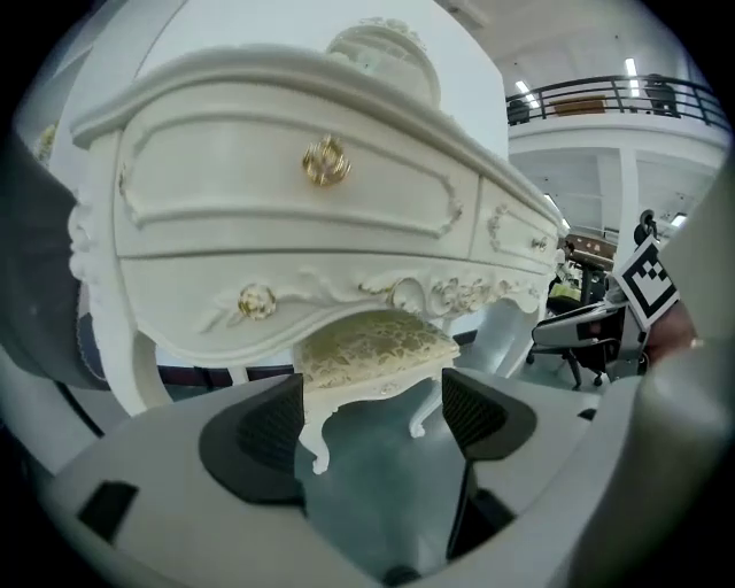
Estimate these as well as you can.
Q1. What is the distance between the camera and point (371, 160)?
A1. Estimated at 12.1 cm.

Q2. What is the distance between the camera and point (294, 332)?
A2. Estimated at 14.3 cm.

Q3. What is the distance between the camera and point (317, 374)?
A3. Estimated at 25.0 cm.

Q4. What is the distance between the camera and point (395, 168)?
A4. Estimated at 13.5 cm.

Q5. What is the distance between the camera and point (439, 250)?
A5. Estimated at 19.5 cm.

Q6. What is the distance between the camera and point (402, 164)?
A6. Estimated at 13.6 cm.

